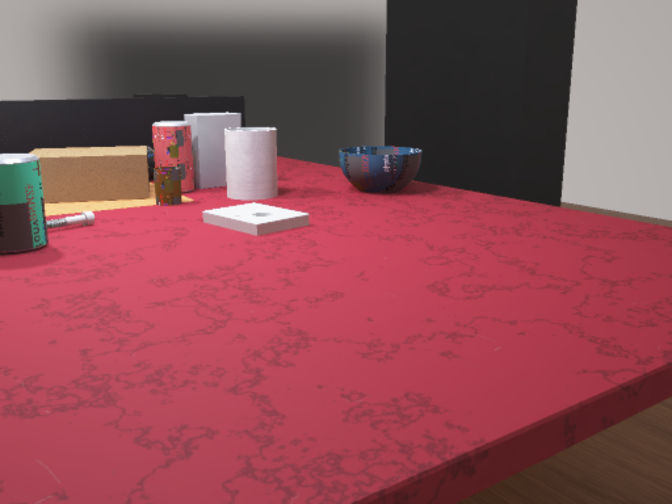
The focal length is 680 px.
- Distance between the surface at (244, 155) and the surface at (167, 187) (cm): 13.6
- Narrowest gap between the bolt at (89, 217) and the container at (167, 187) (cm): 14.9
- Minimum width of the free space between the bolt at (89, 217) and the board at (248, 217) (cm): 14.8
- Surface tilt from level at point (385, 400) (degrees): 0
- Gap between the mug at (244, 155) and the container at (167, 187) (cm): 8.3
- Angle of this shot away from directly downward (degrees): 75
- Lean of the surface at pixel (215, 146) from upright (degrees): 0
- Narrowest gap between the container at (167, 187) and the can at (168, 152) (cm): 6.3
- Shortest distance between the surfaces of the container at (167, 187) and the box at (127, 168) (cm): 3.8
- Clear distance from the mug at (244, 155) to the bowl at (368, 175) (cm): 11.2
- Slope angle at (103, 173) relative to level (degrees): 90
